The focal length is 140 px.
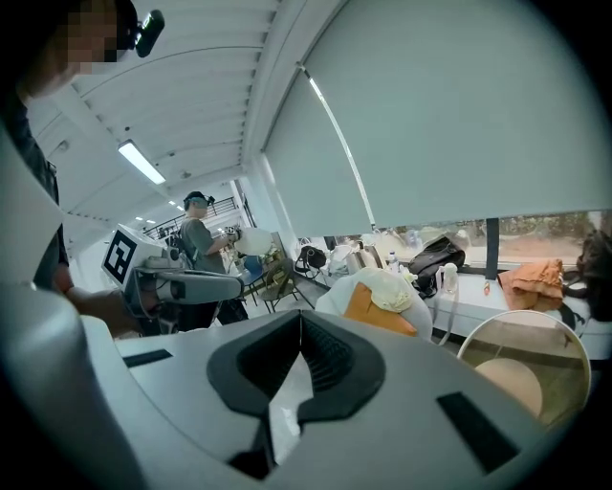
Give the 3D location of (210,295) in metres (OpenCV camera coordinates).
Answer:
(-0.111, 0.067, 0.152)

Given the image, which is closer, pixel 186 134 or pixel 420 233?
pixel 420 233

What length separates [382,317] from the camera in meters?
0.718

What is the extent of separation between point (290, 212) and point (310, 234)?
0.624 meters

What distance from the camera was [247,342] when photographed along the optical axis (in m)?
0.060

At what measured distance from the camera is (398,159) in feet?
2.529

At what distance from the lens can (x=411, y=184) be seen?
2.513 ft

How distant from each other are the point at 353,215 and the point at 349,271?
52.4 centimetres

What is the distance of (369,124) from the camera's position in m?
0.815

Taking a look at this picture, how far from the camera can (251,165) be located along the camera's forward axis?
2822 millimetres

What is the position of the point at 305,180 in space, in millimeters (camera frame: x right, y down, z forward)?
(34, -755, 1765)

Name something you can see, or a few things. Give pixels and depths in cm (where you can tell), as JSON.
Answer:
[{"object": "basket", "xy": [521, 325]}, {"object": "chair", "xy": [335, 292], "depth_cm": 118.6}]

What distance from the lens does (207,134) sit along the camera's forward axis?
5.835ft

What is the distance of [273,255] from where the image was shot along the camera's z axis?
268.9cm

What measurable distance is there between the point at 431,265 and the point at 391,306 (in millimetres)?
392

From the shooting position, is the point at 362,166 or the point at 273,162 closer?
the point at 362,166

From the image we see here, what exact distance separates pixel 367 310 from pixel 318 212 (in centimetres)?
126.5

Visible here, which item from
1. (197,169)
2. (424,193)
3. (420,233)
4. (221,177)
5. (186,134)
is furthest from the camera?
(221,177)
